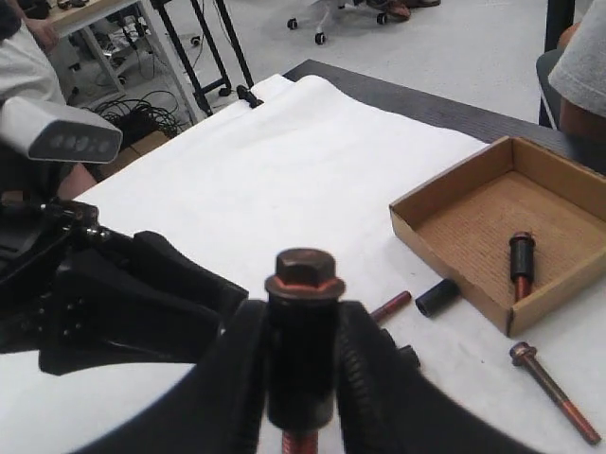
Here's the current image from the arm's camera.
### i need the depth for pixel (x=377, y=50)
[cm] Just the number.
237.3

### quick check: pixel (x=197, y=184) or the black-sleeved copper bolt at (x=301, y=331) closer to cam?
black-sleeved copper bolt at (x=301, y=331)

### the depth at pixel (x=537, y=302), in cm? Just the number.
34.5

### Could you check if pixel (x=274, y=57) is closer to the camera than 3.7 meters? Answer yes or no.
yes

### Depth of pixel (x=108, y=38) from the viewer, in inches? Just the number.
112.5

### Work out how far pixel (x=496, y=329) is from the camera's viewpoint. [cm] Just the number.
37.1

